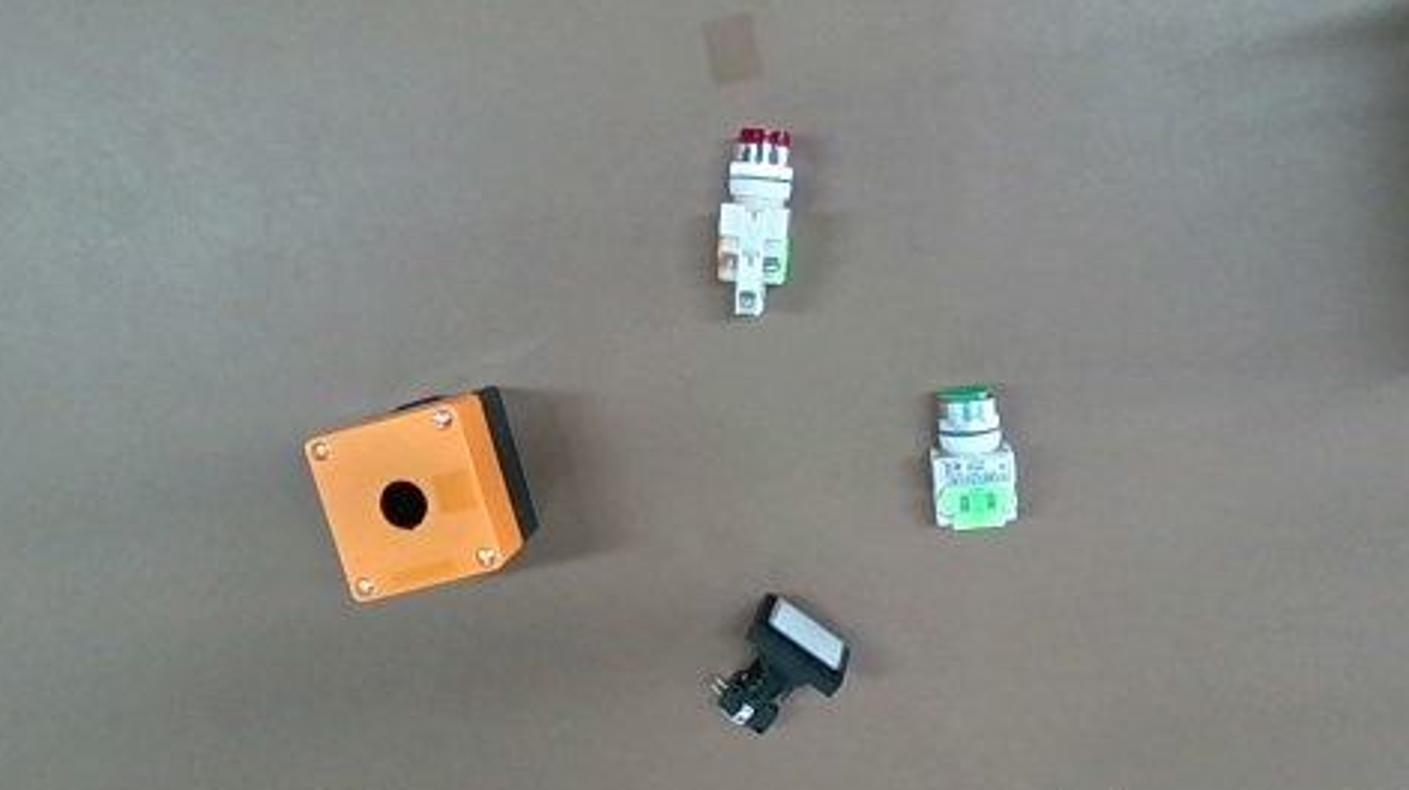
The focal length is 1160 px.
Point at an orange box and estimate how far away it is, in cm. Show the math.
Pixel: (423, 483)
Opposite edges: (399, 411), (449, 580)
Apparent size = sqrt((449 - 399)**2 + (580 - 411)**2) = 176 px
Real size ~ 7.8 cm
Depth = focal length * real size / apparent size = 1160 * 7.8 / 176 = 51.4 cm
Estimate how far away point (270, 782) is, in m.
0.60
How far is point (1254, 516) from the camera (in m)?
0.56
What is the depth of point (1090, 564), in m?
0.56
